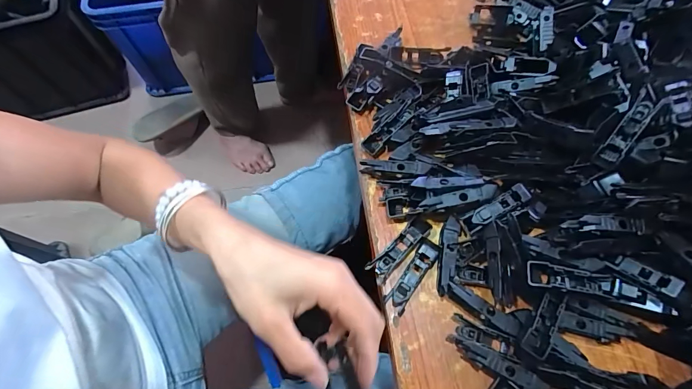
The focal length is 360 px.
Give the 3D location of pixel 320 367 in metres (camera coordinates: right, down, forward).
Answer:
(-0.016, 0.106, 0.219)

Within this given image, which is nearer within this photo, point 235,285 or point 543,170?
point 235,285

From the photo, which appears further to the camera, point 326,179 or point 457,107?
point 326,179

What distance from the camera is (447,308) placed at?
300 millimetres

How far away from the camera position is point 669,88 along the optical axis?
0.293m

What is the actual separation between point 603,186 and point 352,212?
1.052ft

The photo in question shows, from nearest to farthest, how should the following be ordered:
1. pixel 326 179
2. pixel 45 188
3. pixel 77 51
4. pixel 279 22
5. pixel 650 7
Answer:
pixel 45 188
pixel 650 7
pixel 326 179
pixel 279 22
pixel 77 51

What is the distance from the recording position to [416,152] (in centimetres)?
34.1

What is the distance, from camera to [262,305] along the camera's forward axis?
218 millimetres

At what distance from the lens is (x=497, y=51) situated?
15.13 inches

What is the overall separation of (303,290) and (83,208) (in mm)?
939

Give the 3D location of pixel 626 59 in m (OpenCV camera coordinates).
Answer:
(0.241, -0.116, 0.307)

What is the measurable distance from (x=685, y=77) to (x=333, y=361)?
0.355m

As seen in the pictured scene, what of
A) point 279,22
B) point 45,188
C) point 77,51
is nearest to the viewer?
point 45,188

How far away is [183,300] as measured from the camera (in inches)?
16.32

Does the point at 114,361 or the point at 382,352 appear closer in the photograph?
the point at 114,361

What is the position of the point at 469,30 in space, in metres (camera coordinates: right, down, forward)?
(0.147, -0.196, 0.426)

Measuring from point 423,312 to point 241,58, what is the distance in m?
0.858

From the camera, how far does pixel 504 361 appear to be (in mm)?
269

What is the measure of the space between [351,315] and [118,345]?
224 mm

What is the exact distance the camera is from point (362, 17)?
0.438 m

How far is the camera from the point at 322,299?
21.6 cm

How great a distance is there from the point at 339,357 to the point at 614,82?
31.3cm
